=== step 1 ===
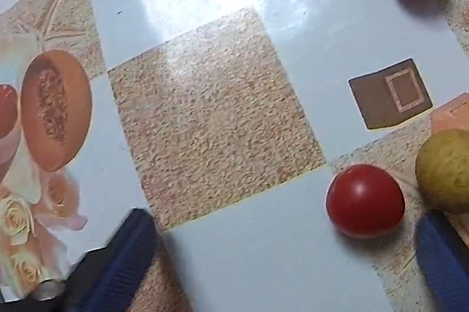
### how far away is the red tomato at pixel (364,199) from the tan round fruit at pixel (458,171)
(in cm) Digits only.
3

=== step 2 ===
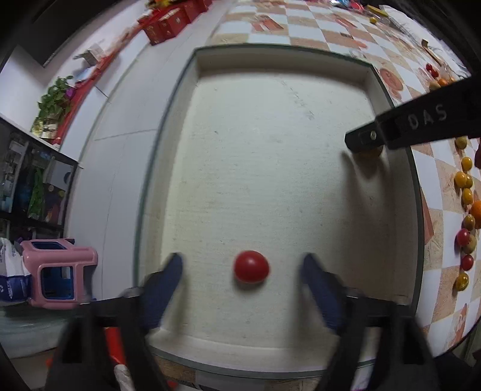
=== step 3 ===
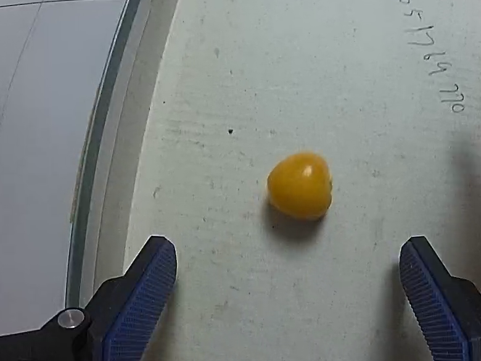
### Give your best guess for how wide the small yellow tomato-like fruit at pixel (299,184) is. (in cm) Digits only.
2

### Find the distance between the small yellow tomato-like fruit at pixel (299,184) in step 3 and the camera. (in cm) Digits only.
12

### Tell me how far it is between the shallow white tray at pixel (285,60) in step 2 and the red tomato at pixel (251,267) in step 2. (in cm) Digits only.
22

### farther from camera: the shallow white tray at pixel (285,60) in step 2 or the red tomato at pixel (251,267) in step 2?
shallow white tray

